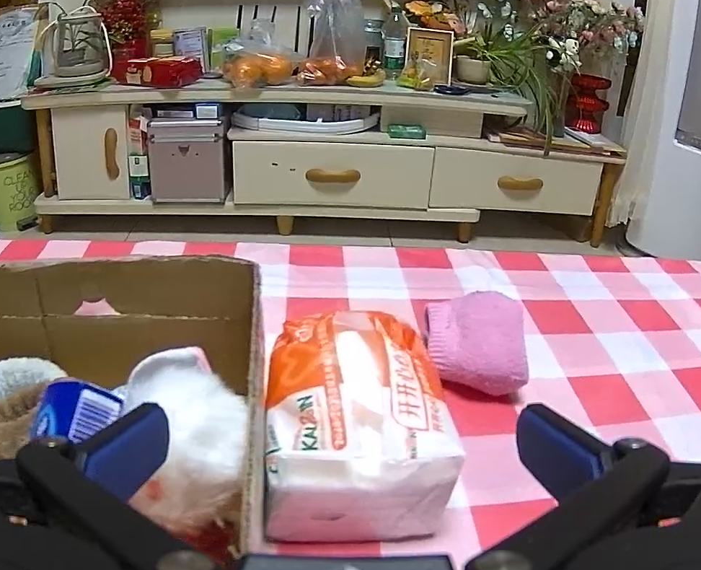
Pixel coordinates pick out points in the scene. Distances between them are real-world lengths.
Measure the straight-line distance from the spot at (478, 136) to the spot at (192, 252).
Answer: approx. 3.6 ft
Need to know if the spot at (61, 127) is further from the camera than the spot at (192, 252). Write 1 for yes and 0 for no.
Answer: 1
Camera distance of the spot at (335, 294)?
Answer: approx. 1.5 ft
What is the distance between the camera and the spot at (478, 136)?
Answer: approx. 4.6 ft
